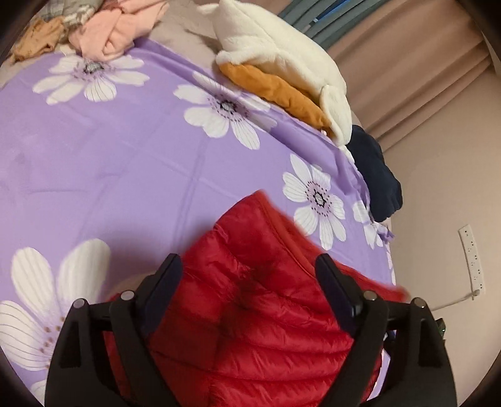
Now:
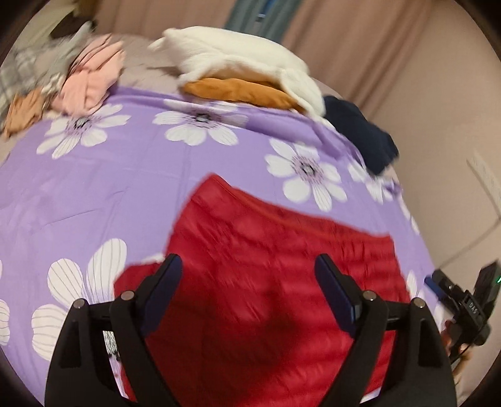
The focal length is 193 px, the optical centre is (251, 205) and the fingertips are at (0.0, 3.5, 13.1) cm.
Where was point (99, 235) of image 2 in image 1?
[78, 229]
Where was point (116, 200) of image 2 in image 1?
[107, 185]
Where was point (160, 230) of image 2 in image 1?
[153, 239]
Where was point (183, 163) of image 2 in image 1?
[197, 157]
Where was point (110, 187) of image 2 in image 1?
[102, 163]
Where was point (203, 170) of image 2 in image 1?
[217, 172]
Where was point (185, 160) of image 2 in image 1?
[199, 153]
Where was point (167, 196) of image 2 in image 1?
[170, 196]
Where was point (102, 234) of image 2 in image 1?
[81, 228]
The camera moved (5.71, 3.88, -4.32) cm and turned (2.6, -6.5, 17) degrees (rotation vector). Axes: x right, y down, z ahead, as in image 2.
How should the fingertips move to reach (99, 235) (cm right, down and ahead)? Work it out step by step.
Same point in image 1: (78, 229)
Lens distortion: too large to triangulate
Depth by eye ≈ 19.6 cm
Right of the camera ≈ -20.3 cm
Down from the camera ≈ 4.0 cm
From the fingertips = (right, down, depth) - fingertips = (-20.3, 4.0, 19.6) - (0.0, 3.5, 13.1) = (-20.3, 0.5, 6.5) cm
If I closed now, would that point be between the fingertips? no
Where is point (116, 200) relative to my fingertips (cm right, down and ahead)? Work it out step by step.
Same point in image 1: (107, 185)
Lens distortion: too large to triangulate
Depth by eye ≈ 23.7 cm
Right of the camera ≈ -20.2 cm
Down from the camera ≈ -0.7 cm
From the fingertips = (right, down, depth) - fingertips = (-20.2, -0.7, 23.7) - (0.0, 3.5, 13.1) = (-20.2, -4.2, 10.6) cm
If I closed now, would that point be between the fingertips? no
